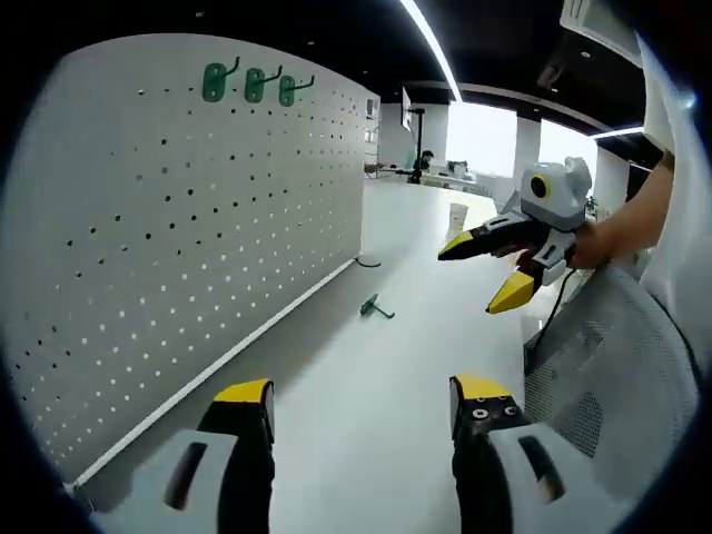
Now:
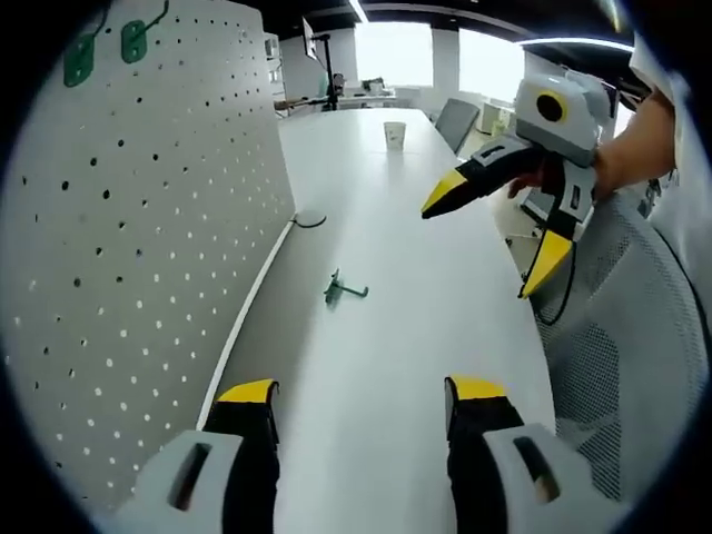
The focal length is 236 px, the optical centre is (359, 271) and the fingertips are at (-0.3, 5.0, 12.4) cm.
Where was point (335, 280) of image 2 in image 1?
[372, 301]
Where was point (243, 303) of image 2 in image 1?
[289, 302]
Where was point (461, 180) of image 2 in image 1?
[468, 238]
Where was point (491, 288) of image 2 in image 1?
[494, 338]
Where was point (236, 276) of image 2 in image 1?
[292, 281]
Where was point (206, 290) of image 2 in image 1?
[263, 280]
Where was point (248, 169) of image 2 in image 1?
[328, 209]
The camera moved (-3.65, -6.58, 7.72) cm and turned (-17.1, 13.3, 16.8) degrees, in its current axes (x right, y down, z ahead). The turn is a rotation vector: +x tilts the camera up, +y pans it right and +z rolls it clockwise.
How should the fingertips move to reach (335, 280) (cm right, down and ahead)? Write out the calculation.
In image 1: (372, 301)
Lens distortion: small
With the camera's turn undone = (372, 301) rotated by (17.1, -13.3, -16.8) degrees = (315, 234)
Shift in y = 234 - 280 = -46 px
Pixels from centre = 234 - 271 = -37 px
Depth = (focal length * move down - pixels from centre * move ahead) / shift = (236 * (-6.58) - (-37) * 7.72) / (-46) = (-1552.88 - (-285.64)) / (-46) = -1267.24 / (-46) = 27.5 cm
Right of the camera = (x - centre x) * depth / focal length = (335 - 359) * 27.5 / 236 = -2.8 cm
Down from the camera = (y - centre y) * depth / focal length = (280 - 271) * 27.5 / 236 = 1.0 cm
From the fingertips = (right, down, depth) - fingertips = (-2.8, 1.0, 27.5) - (-0.3, 5.0, 12.4) = (-2.5, -4.0, 15.1) cm
Is that point where the fingertips would close? no
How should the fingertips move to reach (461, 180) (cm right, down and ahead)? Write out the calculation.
In image 1: (468, 238)
Lens distortion: significant, but it mostly cancels in the depth
With the camera's turn undone = (468, 238) rotated by (17.1, -13.3, -16.8) degrees = (390, 142)
Shift in x = 390 - 461 = -71 px
Pixels from centre = 390 - 359 = 31 px
Depth = (focal length * move right - pixels from centre * move ahead) / shift = (236 * (-3.65) - 31 * 7.72) / (-71) = (-861.4 - 239.32) / (-71) = -1100.72 / (-71) = 15.5 cm
Right of the camera: about 7.6 cm
Down from the camera: about -6.8 cm
From the fingertips = (right, down, depth) - fingertips = (7.6, -6.8, 15.5) - (-0.3, 5.0, 12.4) = (7.9, -11.8, 3.1) cm
Is that point where the fingertips would close? no
